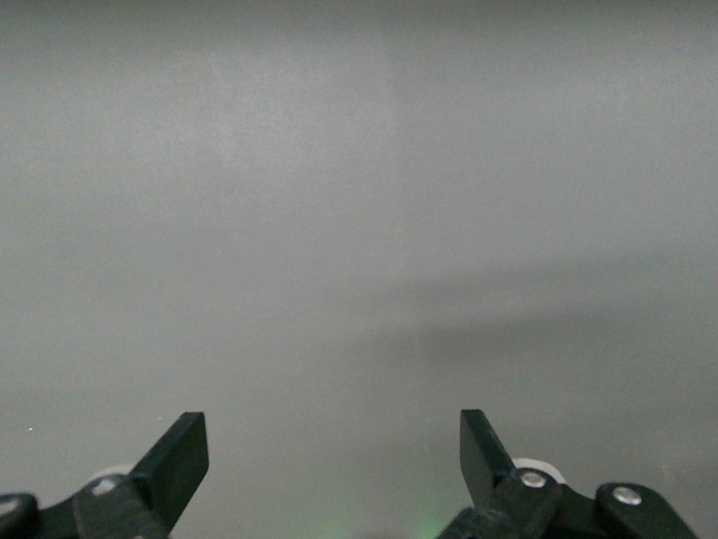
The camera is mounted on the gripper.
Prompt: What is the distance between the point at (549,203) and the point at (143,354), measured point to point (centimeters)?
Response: Just about 58.7 centimeters.

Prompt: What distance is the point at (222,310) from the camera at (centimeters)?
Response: 58.9 centimeters.

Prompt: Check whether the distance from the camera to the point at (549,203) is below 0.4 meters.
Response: No.

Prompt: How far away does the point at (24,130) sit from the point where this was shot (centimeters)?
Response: I'd estimate 53.6 centimeters.

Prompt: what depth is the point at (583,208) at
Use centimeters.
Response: I'd estimate 57.2 centimeters.

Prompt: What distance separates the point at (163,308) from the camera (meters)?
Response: The point at (163,308) sits about 0.587 meters away.

